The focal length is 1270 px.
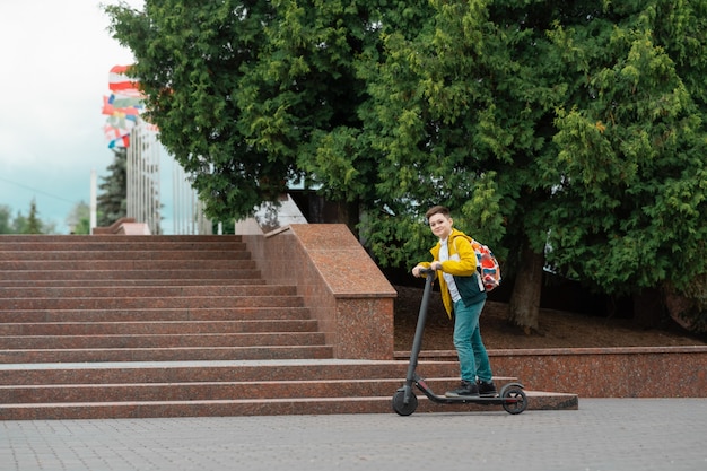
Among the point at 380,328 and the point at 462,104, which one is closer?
the point at 380,328

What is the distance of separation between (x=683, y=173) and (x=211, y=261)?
6.94m

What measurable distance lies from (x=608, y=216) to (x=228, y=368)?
22.5 ft

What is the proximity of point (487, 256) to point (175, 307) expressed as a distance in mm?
5944

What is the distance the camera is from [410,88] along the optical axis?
17125 mm

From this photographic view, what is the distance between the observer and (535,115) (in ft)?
56.2

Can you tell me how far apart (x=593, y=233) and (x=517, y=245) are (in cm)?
150

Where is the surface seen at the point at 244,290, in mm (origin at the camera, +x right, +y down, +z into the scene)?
(-1427, 724, 16609)

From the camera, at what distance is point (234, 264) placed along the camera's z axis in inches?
742

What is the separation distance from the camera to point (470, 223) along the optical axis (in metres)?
16.7

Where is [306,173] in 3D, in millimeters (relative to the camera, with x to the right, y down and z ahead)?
(-717, -950, 19406)

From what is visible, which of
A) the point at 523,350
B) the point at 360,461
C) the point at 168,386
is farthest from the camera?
the point at 523,350

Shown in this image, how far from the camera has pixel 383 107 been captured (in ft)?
56.6

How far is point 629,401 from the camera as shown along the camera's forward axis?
13867 mm

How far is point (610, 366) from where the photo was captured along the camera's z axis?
1497 cm

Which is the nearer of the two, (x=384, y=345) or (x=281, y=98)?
(x=384, y=345)

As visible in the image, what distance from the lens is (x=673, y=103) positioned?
1605 centimetres

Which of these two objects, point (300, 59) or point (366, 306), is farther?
point (300, 59)

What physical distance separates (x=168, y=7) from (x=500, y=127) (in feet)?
17.7

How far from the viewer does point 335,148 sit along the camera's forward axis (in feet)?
58.6

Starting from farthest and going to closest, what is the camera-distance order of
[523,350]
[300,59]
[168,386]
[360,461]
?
[300,59]
[523,350]
[168,386]
[360,461]

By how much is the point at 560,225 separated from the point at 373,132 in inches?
115

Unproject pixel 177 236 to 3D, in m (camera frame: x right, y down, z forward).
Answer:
(-2.83, 0.02, 20.45)
